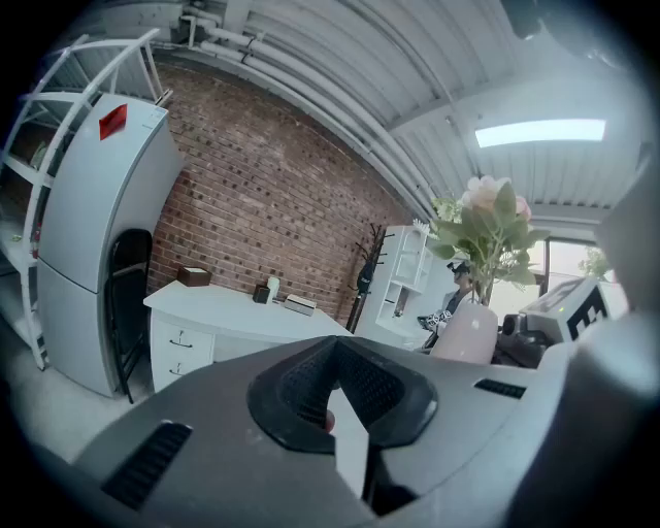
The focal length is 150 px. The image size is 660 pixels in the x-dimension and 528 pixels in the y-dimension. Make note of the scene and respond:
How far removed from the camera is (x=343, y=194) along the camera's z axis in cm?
151.6

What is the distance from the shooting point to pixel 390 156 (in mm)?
1453

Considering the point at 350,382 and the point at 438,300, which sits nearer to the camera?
the point at 350,382

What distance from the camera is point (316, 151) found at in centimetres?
129.0

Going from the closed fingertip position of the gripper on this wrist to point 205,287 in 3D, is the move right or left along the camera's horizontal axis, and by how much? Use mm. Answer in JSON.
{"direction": "left", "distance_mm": 850}

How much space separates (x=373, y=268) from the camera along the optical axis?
1740 mm

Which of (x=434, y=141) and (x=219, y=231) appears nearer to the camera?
(x=219, y=231)

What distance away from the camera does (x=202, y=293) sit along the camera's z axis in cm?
76.0

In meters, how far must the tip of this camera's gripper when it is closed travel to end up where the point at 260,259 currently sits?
1.21

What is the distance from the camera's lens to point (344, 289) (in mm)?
1670

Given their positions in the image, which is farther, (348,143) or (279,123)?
(348,143)

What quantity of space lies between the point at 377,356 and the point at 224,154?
1.46 metres

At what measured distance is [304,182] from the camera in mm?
1279

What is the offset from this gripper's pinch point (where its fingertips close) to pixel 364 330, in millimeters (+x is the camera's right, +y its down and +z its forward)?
(352, 698, 1528)

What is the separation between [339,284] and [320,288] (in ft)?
0.77

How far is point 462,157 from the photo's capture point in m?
1.33

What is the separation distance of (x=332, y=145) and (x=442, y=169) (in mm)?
1503

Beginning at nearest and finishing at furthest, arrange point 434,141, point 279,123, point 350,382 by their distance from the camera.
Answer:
point 350,382 → point 279,123 → point 434,141

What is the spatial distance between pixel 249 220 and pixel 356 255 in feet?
3.65

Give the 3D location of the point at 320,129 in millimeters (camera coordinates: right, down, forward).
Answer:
(-119, -1338, 1272)

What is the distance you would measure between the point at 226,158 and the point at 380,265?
5.825ft

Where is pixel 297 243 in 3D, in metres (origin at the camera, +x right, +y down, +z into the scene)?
(-0.299, -0.168, 1.322)

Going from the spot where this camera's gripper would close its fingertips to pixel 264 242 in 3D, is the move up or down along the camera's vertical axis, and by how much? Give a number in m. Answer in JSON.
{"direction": "up", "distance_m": 0.215}

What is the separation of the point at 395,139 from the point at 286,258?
1751 millimetres

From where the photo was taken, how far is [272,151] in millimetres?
1087

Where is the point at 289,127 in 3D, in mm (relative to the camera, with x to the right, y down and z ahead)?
(-386, -1227, 1115)

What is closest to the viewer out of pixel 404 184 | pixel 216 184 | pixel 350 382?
pixel 350 382
